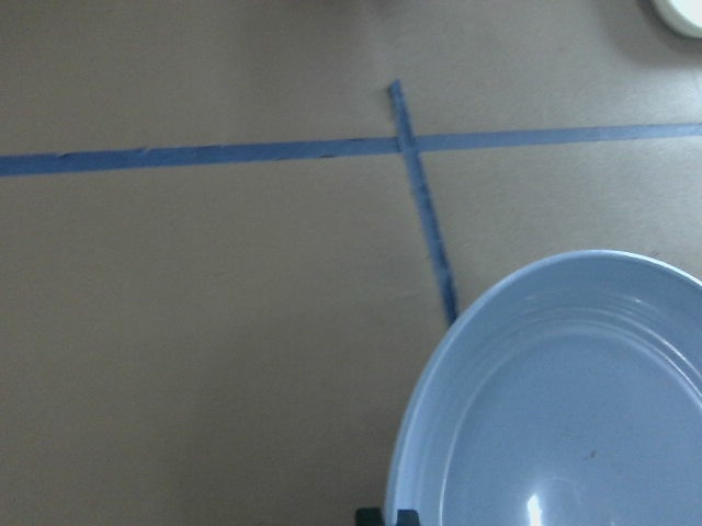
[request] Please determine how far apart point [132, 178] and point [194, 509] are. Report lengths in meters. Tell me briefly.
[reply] The distance of point [132, 178] from point [194, 509] is about 0.147 meters.
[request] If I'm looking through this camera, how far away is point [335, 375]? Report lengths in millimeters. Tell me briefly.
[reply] The distance from the camera to point [335, 375] is 233 millimeters.
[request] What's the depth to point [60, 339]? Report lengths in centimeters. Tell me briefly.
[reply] Seen from the camera, point [60, 339] lies at a depth of 20.8 centimeters.
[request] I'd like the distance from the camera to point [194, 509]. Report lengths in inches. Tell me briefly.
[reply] Relative to the camera, point [194, 509] sits at a depth of 8.0 inches.
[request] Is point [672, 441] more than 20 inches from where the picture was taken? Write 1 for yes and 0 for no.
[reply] 0
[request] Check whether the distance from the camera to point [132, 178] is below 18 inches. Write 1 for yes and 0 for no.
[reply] 1
